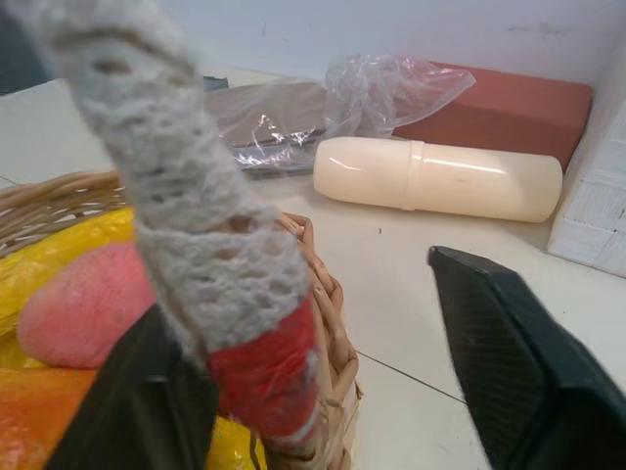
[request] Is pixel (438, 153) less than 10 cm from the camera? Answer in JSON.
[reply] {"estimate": false}
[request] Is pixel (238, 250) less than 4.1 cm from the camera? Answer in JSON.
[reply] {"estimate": false}
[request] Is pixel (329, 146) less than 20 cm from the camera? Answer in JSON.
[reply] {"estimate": false}
